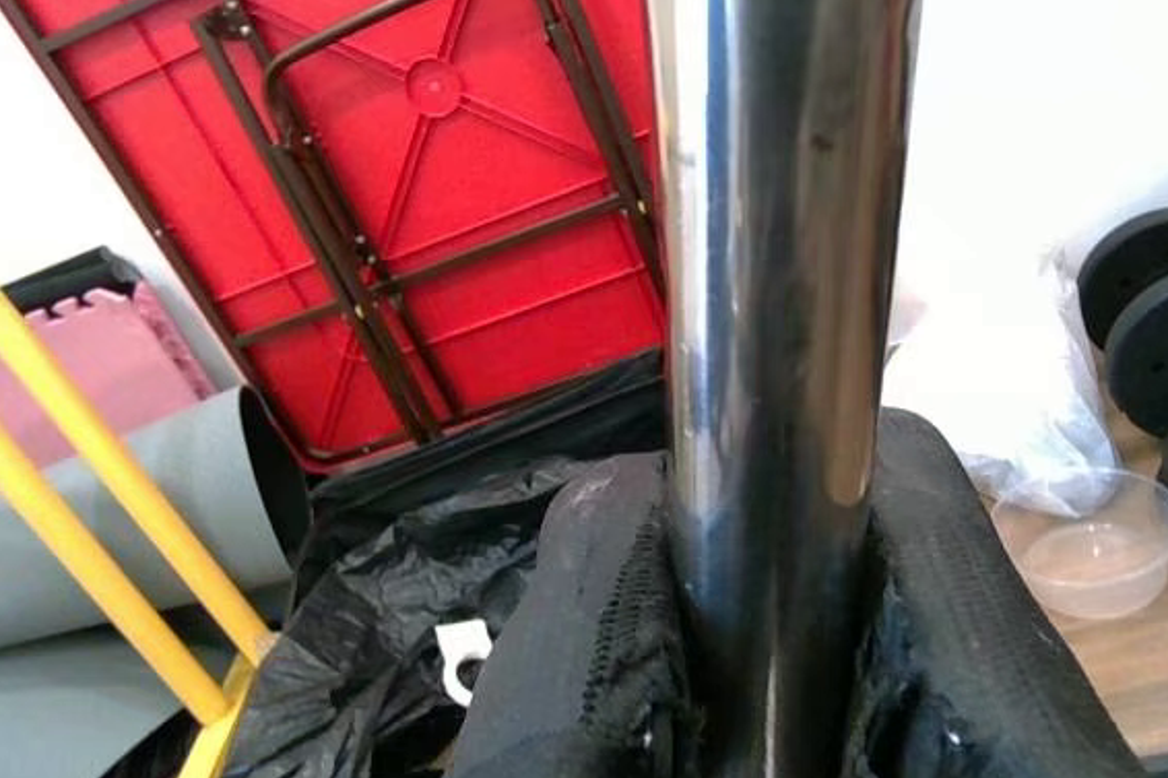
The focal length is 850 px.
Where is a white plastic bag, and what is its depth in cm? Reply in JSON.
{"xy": [997, 368], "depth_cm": 90.9}
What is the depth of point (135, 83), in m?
1.01
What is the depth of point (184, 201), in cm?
106.7
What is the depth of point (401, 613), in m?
0.84
